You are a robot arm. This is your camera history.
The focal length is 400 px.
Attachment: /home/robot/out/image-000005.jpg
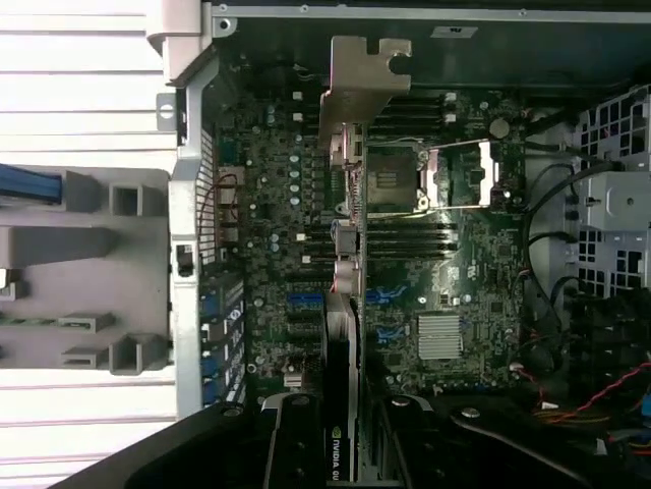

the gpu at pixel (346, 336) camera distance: 140 millimeters
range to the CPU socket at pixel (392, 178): 399 millimeters
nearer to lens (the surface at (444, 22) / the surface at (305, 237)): the surface at (444, 22)
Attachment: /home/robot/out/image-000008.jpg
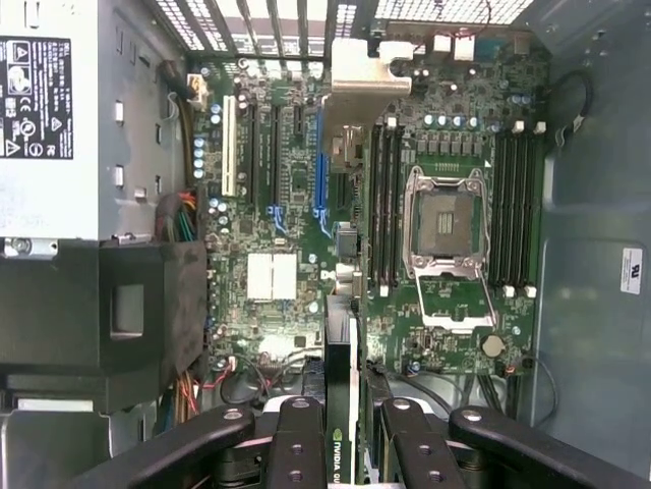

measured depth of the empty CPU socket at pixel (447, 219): 369 millimeters
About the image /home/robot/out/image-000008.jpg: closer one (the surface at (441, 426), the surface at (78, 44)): the surface at (441, 426)
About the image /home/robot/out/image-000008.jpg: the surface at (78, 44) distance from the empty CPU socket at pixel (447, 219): 302 millimeters
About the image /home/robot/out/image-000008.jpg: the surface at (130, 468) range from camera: 75 millimeters
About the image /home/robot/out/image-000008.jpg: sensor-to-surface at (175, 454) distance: 80 millimeters
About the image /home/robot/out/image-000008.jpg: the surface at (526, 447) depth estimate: 85 millimeters
